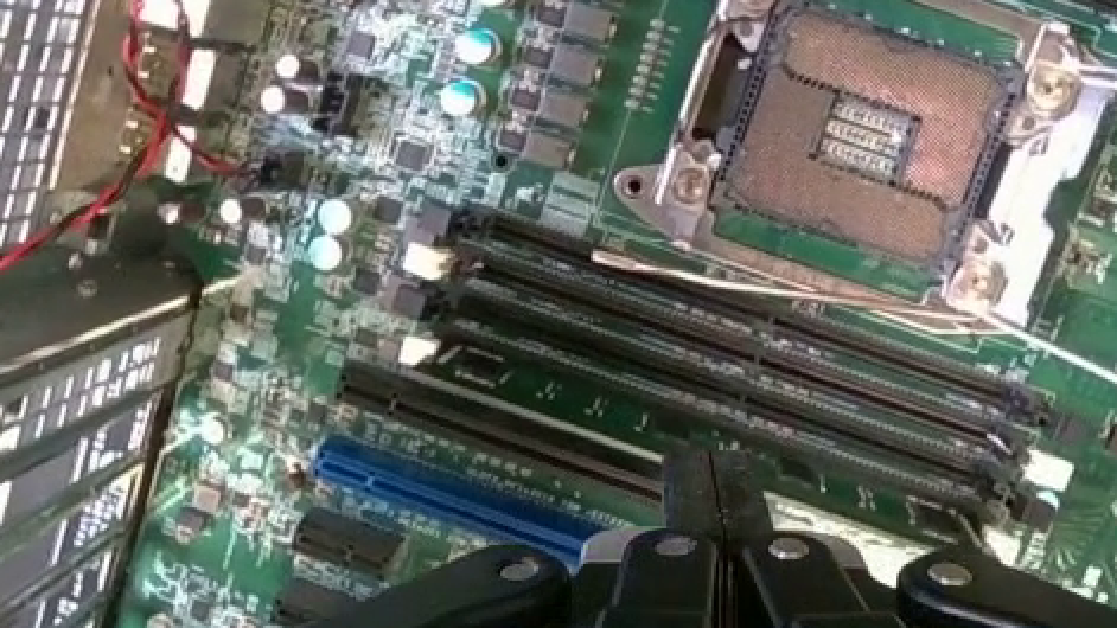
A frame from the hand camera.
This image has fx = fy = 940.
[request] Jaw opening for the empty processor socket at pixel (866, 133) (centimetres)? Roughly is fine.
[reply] Approx. 6 cm
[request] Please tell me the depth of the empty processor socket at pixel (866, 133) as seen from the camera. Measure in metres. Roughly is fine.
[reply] Approx. 0.22 m
